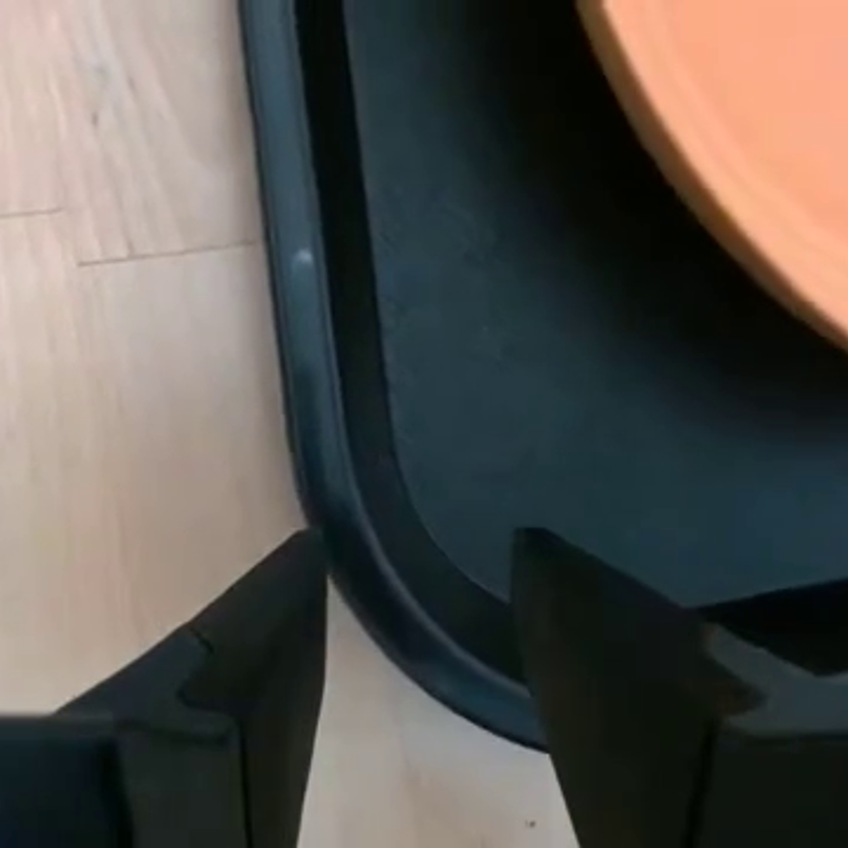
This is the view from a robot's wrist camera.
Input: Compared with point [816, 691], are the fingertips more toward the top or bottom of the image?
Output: Top
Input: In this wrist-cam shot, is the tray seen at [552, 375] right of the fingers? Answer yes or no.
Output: Yes
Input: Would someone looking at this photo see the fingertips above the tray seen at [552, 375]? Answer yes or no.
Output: No
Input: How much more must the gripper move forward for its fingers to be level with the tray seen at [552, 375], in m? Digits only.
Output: 0.056
